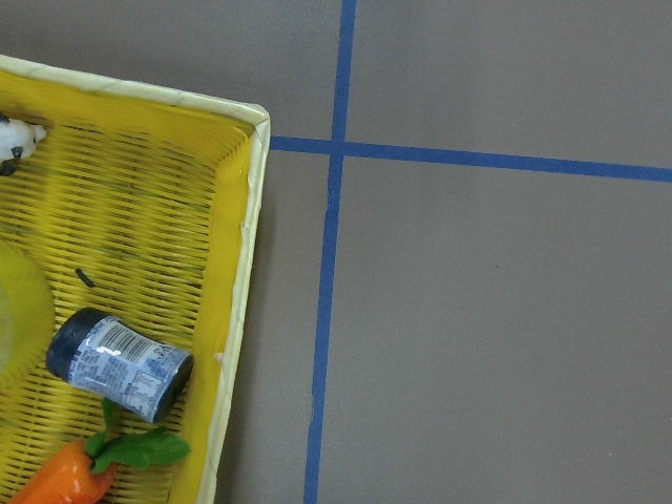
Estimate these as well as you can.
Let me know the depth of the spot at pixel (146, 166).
Around 339 mm.
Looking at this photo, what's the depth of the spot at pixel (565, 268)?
Around 361 mm.
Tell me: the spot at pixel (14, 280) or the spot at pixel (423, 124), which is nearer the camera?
The spot at pixel (14, 280).
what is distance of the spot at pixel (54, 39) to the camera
Around 343 mm.
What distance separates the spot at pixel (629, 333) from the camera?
Around 363 mm.
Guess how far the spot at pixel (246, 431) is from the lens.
Around 353 mm.
